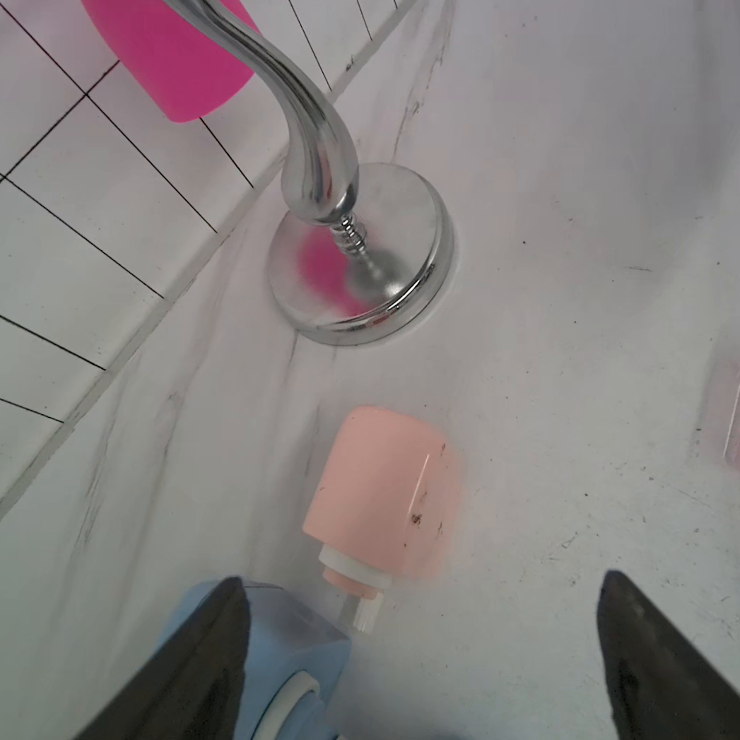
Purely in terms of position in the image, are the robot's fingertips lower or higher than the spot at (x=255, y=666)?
Higher

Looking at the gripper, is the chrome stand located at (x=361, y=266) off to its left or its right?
Left

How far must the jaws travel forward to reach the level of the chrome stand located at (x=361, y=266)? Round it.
About 25 cm

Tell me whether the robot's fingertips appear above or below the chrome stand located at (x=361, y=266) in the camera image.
Below

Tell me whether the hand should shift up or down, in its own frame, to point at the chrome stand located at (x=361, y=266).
Down

